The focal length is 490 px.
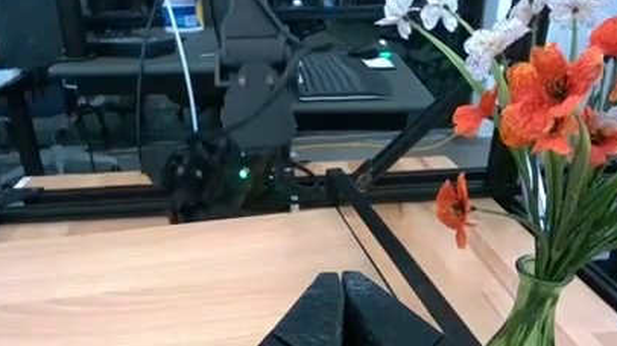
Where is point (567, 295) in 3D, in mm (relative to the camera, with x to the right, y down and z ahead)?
(279, 133, 536)

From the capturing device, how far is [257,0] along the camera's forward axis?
1.733ft

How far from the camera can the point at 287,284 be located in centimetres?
29.0

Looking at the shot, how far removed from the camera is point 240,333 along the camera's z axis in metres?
0.249

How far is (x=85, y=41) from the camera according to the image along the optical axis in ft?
3.548

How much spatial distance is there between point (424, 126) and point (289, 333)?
689mm

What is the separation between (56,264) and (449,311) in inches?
9.53

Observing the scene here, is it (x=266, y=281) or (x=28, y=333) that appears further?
(x=266, y=281)

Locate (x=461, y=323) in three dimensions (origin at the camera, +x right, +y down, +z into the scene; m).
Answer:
(0.066, 0.066, 0.212)

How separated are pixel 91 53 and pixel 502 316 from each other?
3.291 ft

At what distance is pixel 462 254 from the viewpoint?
2.004 feet

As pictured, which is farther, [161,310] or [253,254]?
[253,254]

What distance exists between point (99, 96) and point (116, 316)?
884 millimetres

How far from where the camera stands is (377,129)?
3.494 ft

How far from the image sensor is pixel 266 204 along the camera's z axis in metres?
0.708

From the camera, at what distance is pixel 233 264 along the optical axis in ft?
1.012

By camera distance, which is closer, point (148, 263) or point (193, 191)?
point (148, 263)

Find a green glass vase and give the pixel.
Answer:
(535, 336)
